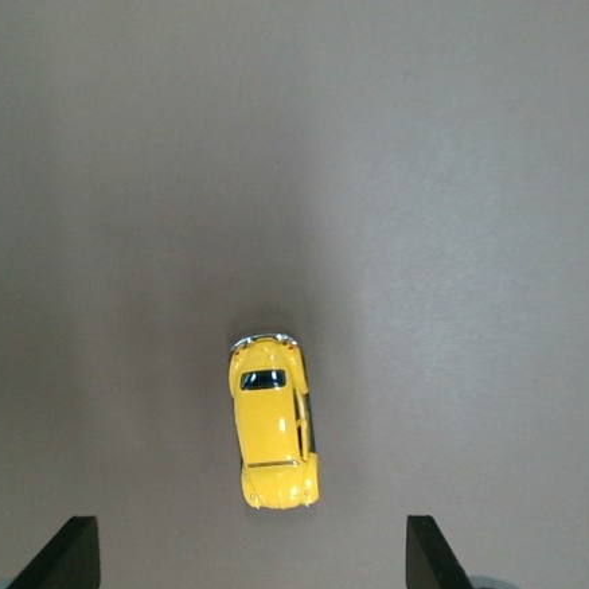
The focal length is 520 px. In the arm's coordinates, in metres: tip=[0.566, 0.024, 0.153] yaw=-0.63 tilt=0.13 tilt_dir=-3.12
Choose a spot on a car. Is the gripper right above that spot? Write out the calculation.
Car: at (269, 386)
Spot straight below the gripper: (291, 401)
Offset right in the picture ≈ -0.012 m
Offset up in the picture ≈ 0.008 m
Picture right, in the arm's axes = (cos(yaw), sin(yaw)) = (cos(-0.63), sin(-0.63)) = (0.808, -0.589)
Picture up, in the arm's axes = (-sin(yaw), cos(yaw)) = (0.589, 0.808)
Move = offset right · picture right + offset up · picture up = -0.012 · (0.808, -0.589) + 0.008 · (0.589, 0.808) = (-0.005, 0.014) m
Goal = tip + move = (0.566, 0.024) + (-0.005, 0.014) = (0.561, 0.038) m
Length of the move = √((-0.005)² + 0.014²) = 0.015 m
Lined up (within 0.02 m)? 0.015 < 0.02, so yes
